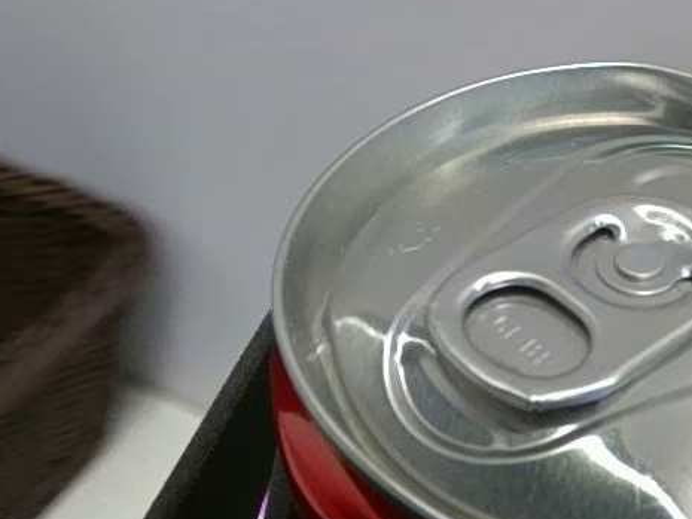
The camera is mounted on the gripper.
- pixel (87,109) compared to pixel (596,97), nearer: pixel (596,97)
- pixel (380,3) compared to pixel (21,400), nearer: pixel (380,3)
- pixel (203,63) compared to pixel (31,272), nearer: pixel (203,63)
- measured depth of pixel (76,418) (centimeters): 41.6
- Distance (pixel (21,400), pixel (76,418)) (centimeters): 5.9
